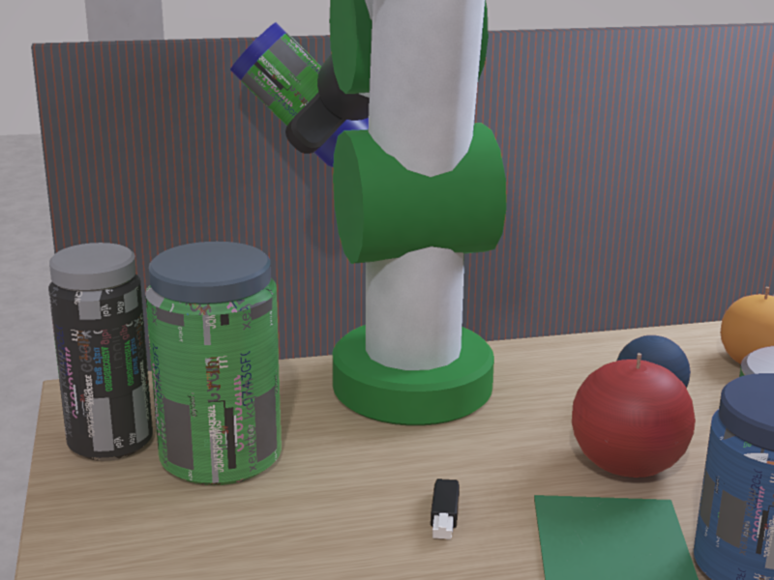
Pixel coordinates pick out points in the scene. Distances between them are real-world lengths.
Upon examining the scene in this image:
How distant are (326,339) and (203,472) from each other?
56.9cm

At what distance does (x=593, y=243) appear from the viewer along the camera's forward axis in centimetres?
132.6

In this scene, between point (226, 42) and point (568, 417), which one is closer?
point (568, 417)

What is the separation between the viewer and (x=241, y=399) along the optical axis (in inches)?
28.34

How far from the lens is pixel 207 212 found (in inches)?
47.54

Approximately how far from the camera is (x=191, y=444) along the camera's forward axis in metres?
0.728

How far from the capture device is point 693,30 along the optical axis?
4.102 ft

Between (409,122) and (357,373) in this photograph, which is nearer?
(409,122)

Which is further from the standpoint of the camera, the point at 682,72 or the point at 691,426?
the point at 682,72

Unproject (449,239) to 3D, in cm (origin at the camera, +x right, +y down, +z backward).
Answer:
(4.5, -3.6, -78.8)

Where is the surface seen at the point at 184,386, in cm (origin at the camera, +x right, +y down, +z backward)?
(-13.1, 6.2, -71.2)

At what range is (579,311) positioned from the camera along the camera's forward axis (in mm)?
1358

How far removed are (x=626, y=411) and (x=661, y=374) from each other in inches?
1.59

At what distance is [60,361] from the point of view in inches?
29.44

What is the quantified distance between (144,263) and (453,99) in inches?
22.49

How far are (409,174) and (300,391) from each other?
21.0 centimetres

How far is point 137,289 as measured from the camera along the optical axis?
0.744 metres
